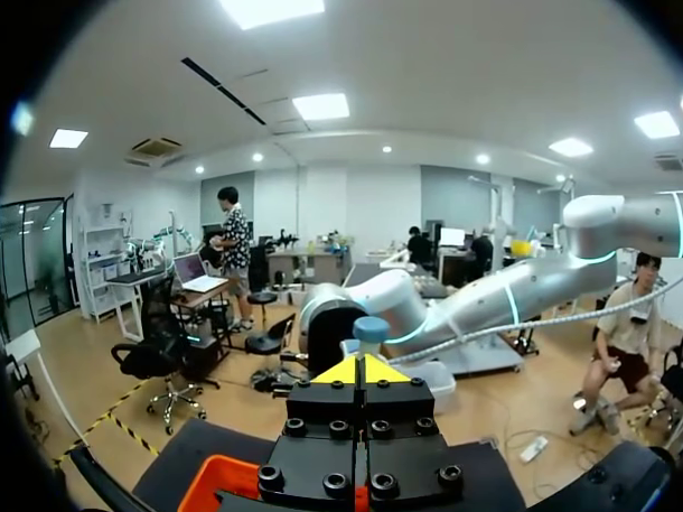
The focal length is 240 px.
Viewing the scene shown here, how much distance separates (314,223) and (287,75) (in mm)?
3402

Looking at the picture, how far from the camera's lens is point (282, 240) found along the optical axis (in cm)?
415.0

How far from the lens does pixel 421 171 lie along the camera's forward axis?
4729mm

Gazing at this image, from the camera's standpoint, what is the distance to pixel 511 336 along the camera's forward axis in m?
2.08

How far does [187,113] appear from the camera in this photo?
6.519 ft

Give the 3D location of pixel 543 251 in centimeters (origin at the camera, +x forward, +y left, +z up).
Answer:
(280.0, -322.1, 12.8)

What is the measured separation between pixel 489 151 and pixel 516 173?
167.6 cm

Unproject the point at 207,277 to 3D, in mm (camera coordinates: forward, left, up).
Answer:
(1863, 1188, -171)

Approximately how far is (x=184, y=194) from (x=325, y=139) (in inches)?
153.68

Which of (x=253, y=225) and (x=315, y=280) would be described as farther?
(x=253, y=225)

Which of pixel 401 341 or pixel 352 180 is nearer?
pixel 401 341

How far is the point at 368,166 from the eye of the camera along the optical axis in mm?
4792

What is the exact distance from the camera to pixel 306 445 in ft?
0.19

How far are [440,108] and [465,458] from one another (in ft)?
10.20

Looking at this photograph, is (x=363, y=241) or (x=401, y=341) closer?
(x=401, y=341)

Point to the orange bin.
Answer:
(214, 486)

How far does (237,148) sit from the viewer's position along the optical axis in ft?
10.95

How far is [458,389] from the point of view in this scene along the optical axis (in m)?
1.44
